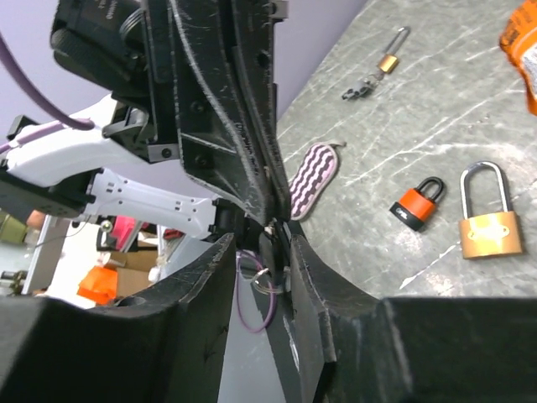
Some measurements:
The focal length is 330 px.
Prompt: Which way, right or left, should the view swing so the shot moves off the orange packet @ (518, 35) and onto the orange padlock @ (414, 207)?
Response: left

Prompt: With a horizontal ruler's zero at the left edge of the photo, which has the smaller reading, the orange padlock @ (414, 207) or the orange packet @ (518, 35)?
Response: the orange padlock

Prompt: Would cropping away the left half of this picture keep the brass padlock @ (491, 234) in view?
Response: yes

